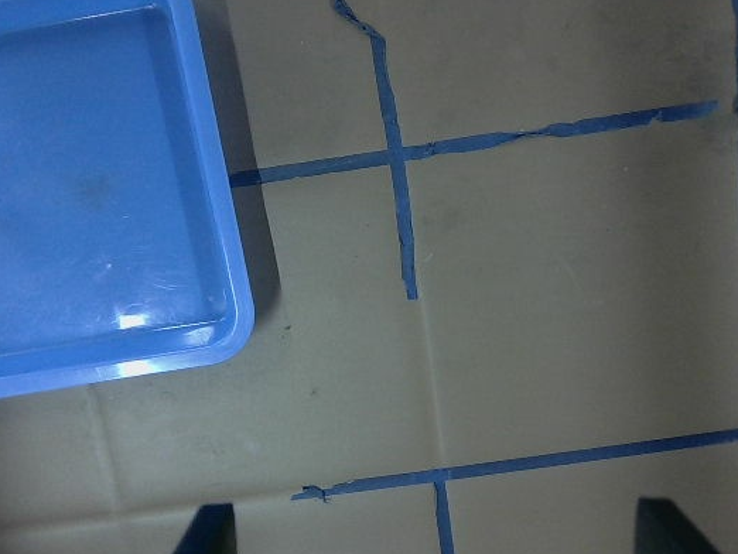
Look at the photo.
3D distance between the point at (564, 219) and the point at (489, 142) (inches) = 3
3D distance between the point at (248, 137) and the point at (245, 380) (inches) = 7
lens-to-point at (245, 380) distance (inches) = 19
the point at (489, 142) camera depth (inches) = 18
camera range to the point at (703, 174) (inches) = 18
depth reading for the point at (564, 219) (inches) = 18
